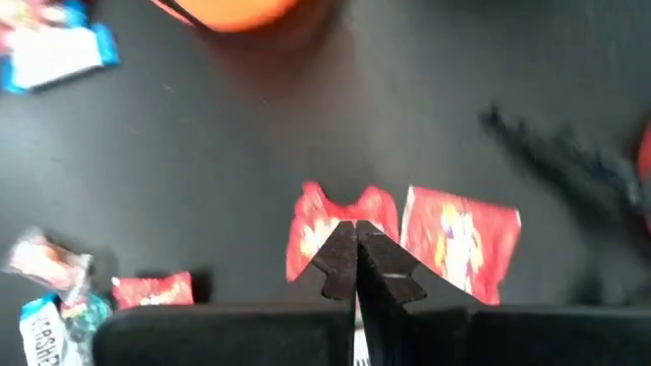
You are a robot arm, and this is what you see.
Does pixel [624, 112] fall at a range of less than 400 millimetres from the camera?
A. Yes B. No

A. Yes

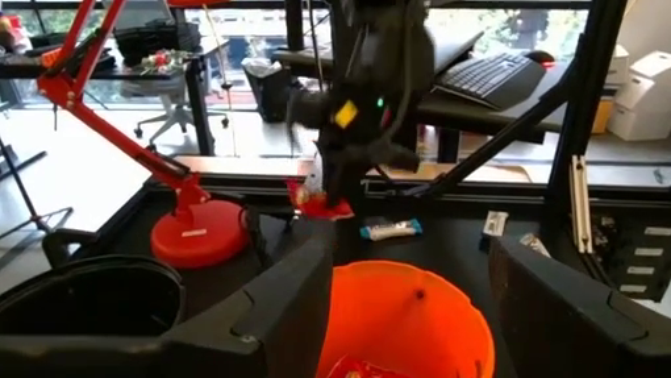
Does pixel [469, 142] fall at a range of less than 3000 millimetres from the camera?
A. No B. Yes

B. Yes

